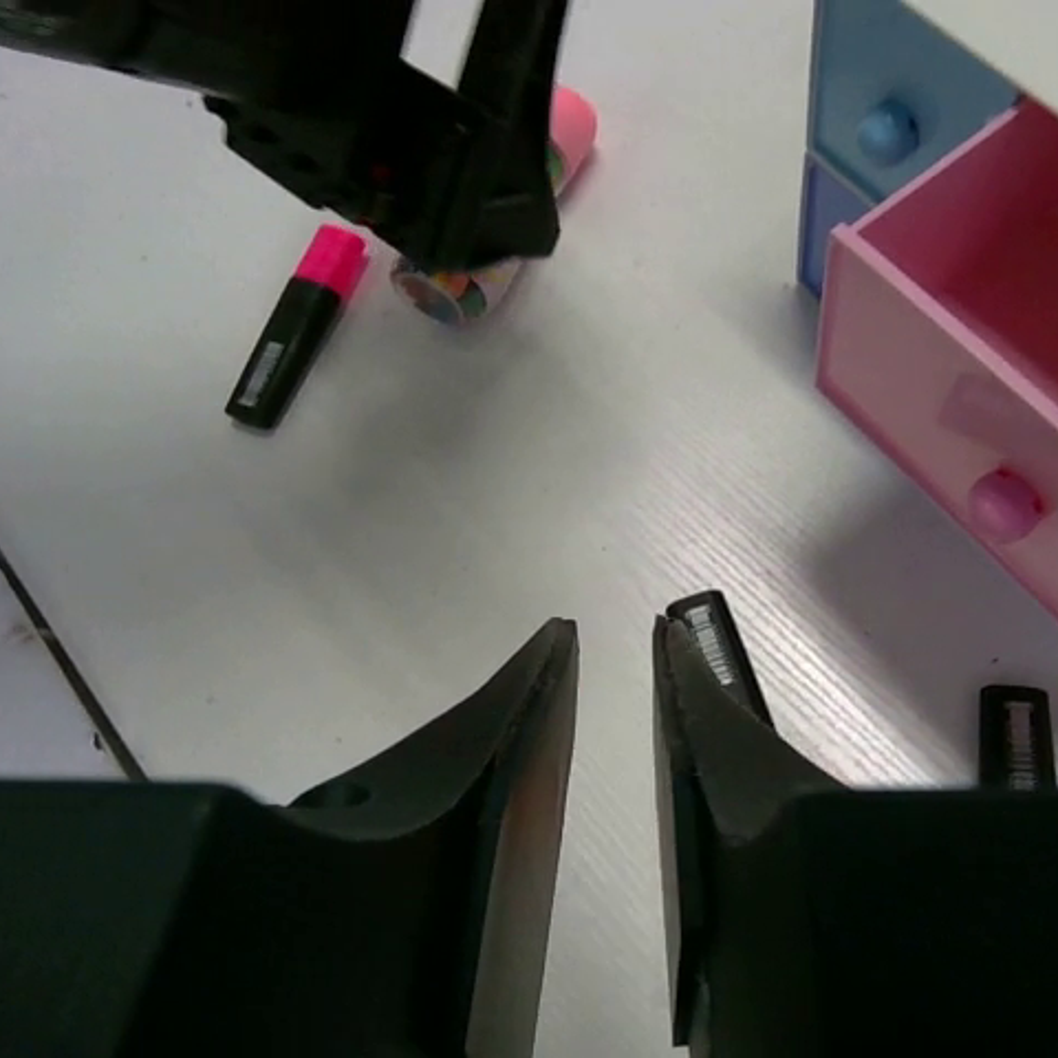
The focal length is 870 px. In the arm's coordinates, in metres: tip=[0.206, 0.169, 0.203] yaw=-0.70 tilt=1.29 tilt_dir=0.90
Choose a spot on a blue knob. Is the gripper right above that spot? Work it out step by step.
Blue knob: pixel (887, 133)
Where the gripper would land: (681, 785)
Error right in the image ≈ 0.073 m
Error up in the image ≈ 0.179 m
Image right, in the arm's axes = (cos(yaw), sin(yaw)) = (cos(-0.70), sin(-0.70)) = (0.765, -0.644)
Image up, in the arm's axes = (-sin(yaw), cos(yaw)) = (0.644, 0.765)
Move = error right · image right + error up · image up = 0.073 · (0.765, -0.644) + 0.179 · (0.644, 0.765) = (0.171, 0.090) m
Goal = tip + move = (0.206, 0.169) + (0.171, 0.090) = (0.377, 0.259) m
Length of the move = √(0.171² + 0.090²) = 0.193 m
Lined up (within 0.02 m)? 0.193 ≥ 0.02, so no
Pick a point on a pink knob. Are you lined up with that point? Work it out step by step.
Pink knob: pixel (1006, 505)
Where the gripper would land: (681, 785)
Error right in the image ≈ 0.091 m
Error up in the image ≈ 0.052 m
Image right, in the arm's axes = (cos(yaw), sin(yaw)) = (cos(-0.70), sin(-0.70)) = (0.765, -0.644)
Image up, in the arm's axes = (-sin(yaw), cos(yaw)) = (0.644, 0.765)
Move = error right · image right + error up · image up = 0.091 · (0.765, -0.644) + 0.052 · (0.644, 0.765) = (0.103, -0.019) m
Goal = tip + move = (0.206, 0.169) + (0.103, -0.019) = (0.309, 0.150) m
Length of the move = √(0.103² + (-0.019)²) = 0.105 m
Lined up (within 0.02 m)? 0.105 ≥ 0.02, so no
